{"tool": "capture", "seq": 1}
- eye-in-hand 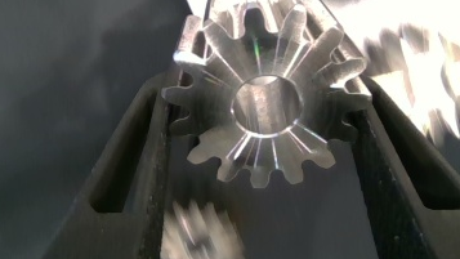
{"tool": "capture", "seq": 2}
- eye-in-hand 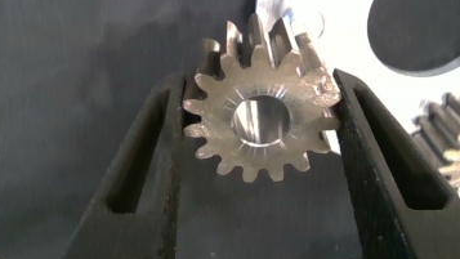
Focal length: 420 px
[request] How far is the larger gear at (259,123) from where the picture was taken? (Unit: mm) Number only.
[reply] 113
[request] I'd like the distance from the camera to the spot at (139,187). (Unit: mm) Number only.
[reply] 88
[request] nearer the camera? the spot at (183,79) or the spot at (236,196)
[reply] spot at (183,79)
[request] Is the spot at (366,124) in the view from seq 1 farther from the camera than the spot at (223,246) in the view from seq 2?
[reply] No
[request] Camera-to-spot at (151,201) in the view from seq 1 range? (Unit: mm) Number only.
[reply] 81
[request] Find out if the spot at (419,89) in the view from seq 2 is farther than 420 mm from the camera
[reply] No
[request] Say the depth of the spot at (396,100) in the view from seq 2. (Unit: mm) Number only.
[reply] 180
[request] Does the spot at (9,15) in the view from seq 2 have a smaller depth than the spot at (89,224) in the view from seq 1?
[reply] No
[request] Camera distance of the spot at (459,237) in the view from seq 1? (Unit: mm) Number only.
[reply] 73
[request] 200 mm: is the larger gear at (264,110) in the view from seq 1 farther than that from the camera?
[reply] No
